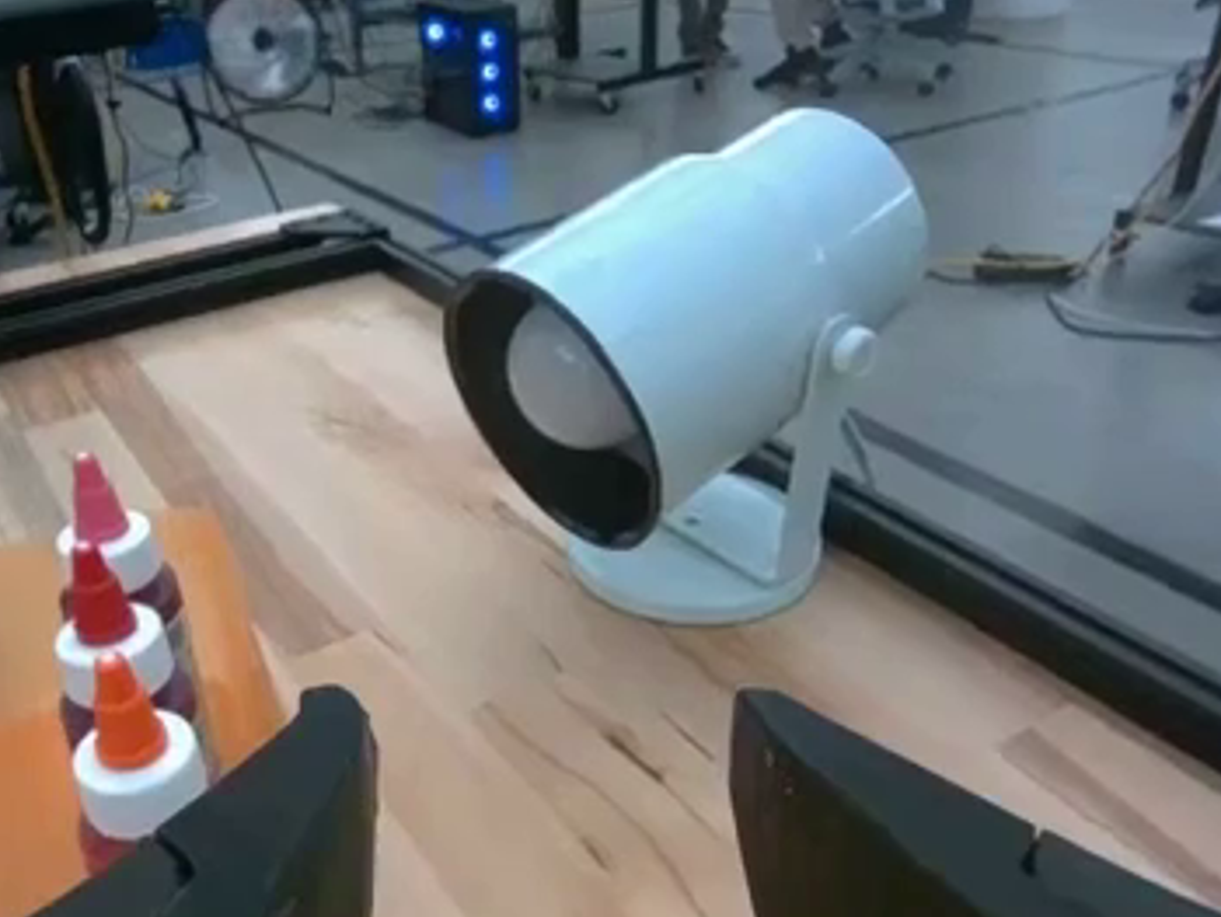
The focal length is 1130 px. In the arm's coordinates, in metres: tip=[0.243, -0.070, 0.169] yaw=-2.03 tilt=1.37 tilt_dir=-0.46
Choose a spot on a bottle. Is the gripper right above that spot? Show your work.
Bottle: pixel (137, 758)
Going straight down, the gripper lands: below the picture
Gap right in the picture ≈ -0.079 m
Gap up in the picture ≈ 0.099 m
Picture right, in the arm's axes = (cos(yaw), sin(yaw)) = (cos(-2.03), sin(-2.03)) = (-0.443, -0.896)
Picture up, in the arm's axes = (-sin(yaw), cos(yaw)) = (0.896, -0.443)
Move = gap right × picture right + gap up × picture up = -0.079 × (-0.443, -0.896) + 0.099 × (0.896, -0.443) = (0.124, 0.027) m
New position = tip + move = (0.243, -0.070) + (0.124, 0.027) = (0.367, -0.043) m
Length of the move = √(0.124² + 0.027²) = 0.127 m
Lined up (within 0.02 m)? 0.127 ≥ 0.02, so no
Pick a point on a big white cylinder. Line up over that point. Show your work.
Big white cylinder: pixel (758, 238)
Going straight down, the gripper lands: below the picture
Gap right in the picture ≈ 0.090 m
Gap up in the picture ≈ 0.282 m
Picture right, in the arm's axes = (cos(yaw), sin(yaw)) = (cos(-2.03), sin(-2.03)) = (-0.443, -0.896)
Picture up, in the arm's axes = (-sin(yaw), cos(yaw)) = (0.896, -0.443)
Move = gap right × picture right + gap up × picture up = 0.090 × (-0.443, -0.896) + 0.282 × (0.896, -0.443) = (0.213, -0.206) m
New position = tip + move = (0.243, -0.070) + (0.213, -0.206) = (0.456, -0.276) m
Length of the move = √(0.213² + (-0.206)²) = 0.296 m
Already lined up (within 0.02 m)? 0.296 ≥ 0.02, so no
